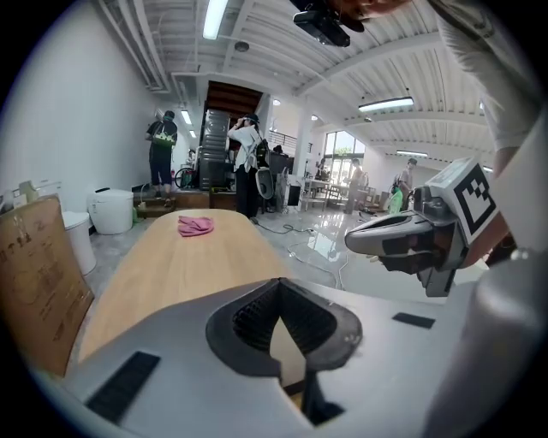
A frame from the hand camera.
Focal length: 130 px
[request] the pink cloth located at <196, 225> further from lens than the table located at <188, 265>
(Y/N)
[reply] Y
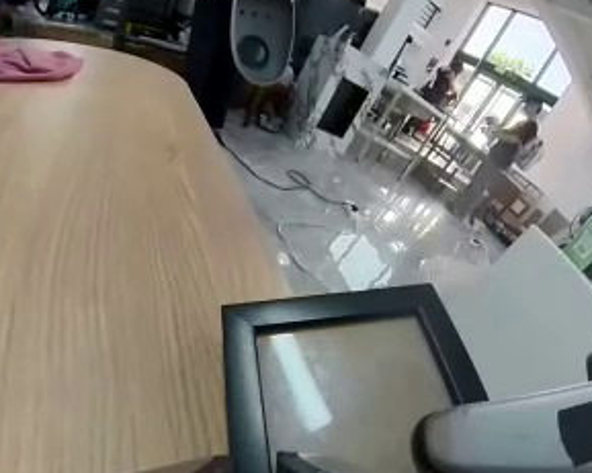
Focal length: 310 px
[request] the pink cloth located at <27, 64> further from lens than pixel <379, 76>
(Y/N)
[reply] N
